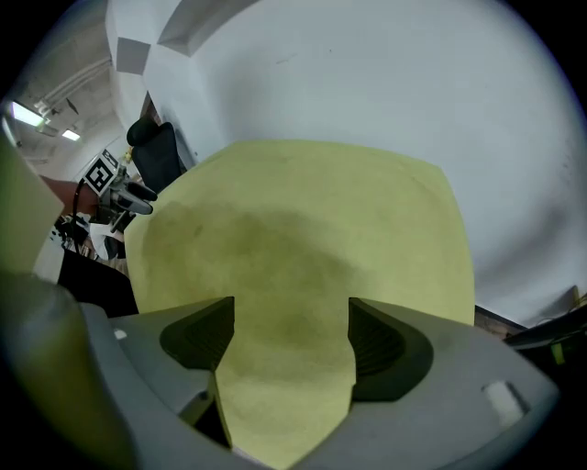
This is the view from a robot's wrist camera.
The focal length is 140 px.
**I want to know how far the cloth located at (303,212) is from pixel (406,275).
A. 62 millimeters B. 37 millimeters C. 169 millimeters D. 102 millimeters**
C

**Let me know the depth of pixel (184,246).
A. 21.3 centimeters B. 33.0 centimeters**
A

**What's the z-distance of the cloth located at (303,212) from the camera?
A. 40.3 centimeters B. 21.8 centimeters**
B

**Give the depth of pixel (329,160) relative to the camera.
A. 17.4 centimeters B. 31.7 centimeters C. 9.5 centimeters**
B

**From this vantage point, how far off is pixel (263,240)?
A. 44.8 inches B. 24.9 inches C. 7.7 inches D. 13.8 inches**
C

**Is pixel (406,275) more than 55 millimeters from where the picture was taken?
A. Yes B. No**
A

